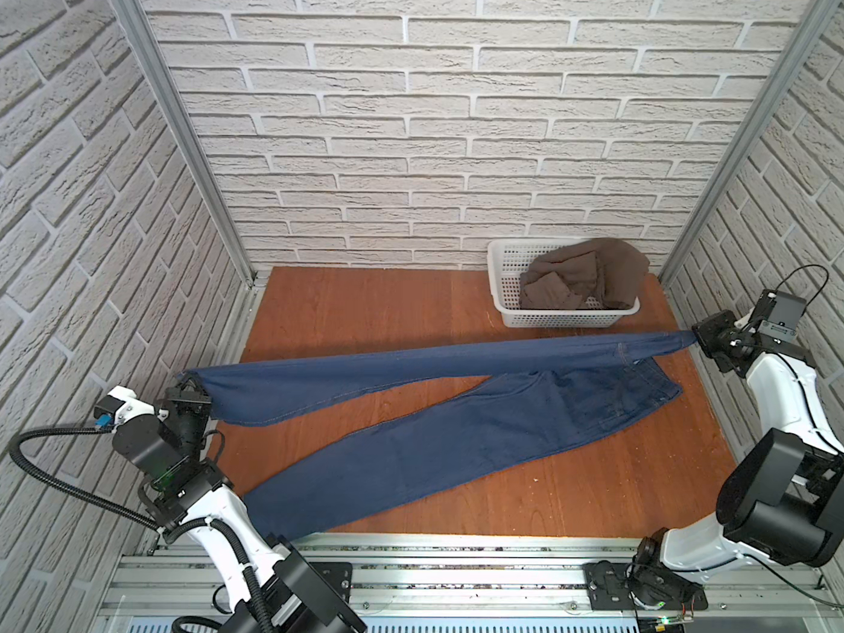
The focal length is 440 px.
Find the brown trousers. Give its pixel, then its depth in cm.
(601, 273), 113.9 cm
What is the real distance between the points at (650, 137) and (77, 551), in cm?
132.3
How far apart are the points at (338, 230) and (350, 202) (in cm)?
9.8
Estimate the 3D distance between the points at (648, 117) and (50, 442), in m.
1.216
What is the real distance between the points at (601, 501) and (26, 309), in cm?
98.3
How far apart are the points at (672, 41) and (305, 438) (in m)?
1.071
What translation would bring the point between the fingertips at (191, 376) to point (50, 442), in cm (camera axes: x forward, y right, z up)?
-13.4, -12.4, -7.5
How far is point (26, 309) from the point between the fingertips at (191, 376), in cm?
24.0
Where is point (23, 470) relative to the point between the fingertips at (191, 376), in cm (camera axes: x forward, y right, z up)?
-24.2, -6.1, -7.9
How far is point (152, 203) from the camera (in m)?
0.850
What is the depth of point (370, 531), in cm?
81.4
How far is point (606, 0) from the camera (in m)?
0.775
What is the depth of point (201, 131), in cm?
95.2
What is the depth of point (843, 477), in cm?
43.3
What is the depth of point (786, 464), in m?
0.450
